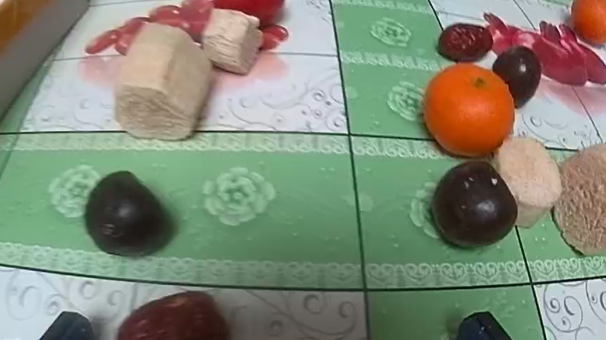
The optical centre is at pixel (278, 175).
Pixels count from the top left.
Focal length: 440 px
### quick one: x, y, z of the dark plum from the camera in cm? axes x right, y down, z forward.
(-4.2, 0.7, 11.7)

### Where is the red date located with respect to the camera? Answer as x, y, z in cm, with axes x right, y down, z forward.
(-2.5, 3.5, 10.0)

